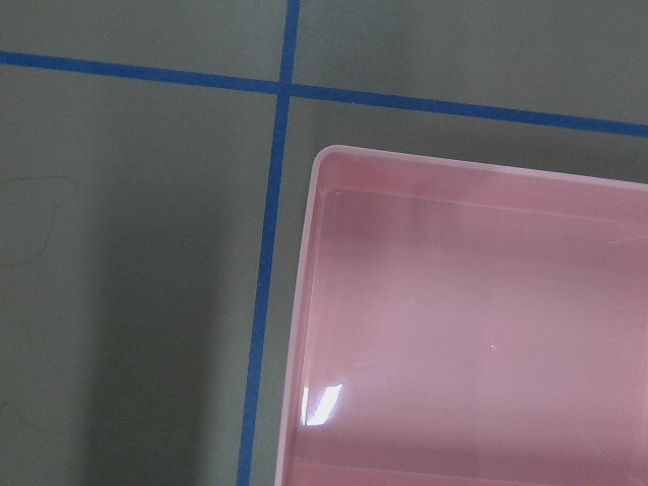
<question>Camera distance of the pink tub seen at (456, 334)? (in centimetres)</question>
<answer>It's about 37.6 centimetres away.</answer>
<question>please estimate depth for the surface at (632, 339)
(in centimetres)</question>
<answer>About 38.2 centimetres.</answer>
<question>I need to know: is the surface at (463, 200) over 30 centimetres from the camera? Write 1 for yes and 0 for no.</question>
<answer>1</answer>
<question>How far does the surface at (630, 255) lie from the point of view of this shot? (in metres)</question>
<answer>About 0.383 metres from the camera.</answer>
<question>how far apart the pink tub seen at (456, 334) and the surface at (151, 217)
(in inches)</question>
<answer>10.2 inches or so.</answer>
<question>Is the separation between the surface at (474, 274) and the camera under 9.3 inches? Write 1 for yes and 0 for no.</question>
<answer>0</answer>
